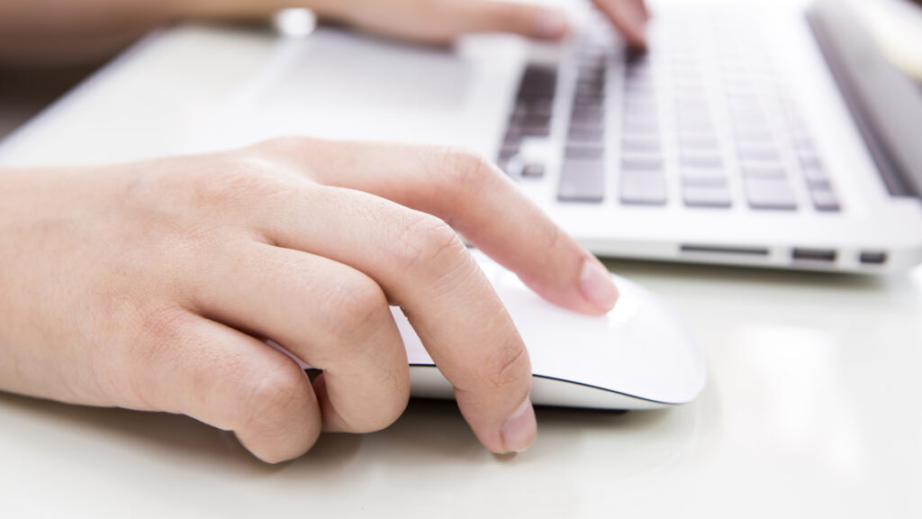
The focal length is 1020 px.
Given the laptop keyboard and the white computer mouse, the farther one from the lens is the laptop keyboard.
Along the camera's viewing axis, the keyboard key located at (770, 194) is 31.6cm out.
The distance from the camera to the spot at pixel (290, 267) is 23.9cm.
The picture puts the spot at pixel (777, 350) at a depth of 28.3cm.
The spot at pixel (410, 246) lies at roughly 24.0cm from the camera.
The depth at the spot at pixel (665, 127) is 36.1cm.
